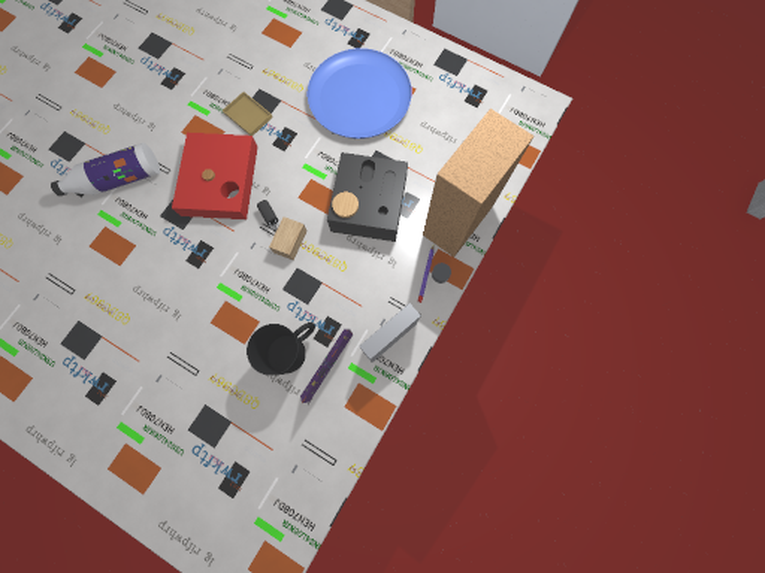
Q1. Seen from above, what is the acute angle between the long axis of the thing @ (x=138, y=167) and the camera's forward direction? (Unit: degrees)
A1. 71

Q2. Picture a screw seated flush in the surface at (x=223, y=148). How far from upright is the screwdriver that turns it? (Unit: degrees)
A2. 0

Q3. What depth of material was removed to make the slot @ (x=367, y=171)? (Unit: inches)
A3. 0.7

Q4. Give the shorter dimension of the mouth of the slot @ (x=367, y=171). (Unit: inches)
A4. 1.1

